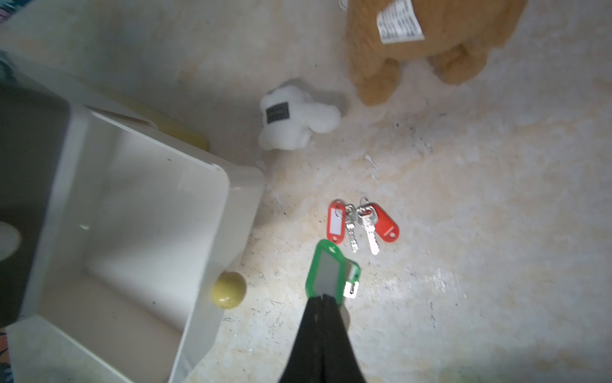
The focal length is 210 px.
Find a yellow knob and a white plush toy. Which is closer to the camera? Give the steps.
Yellow knob: pixel (230, 285), depth ≈ 18.8 cm
White plush toy: pixel (296, 117), depth ≈ 23.7 cm
Comparison: 18.8 < 23.7
Closer to the camera: yellow knob
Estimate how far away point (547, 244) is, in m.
0.212
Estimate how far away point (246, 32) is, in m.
0.296
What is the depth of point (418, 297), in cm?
24.4
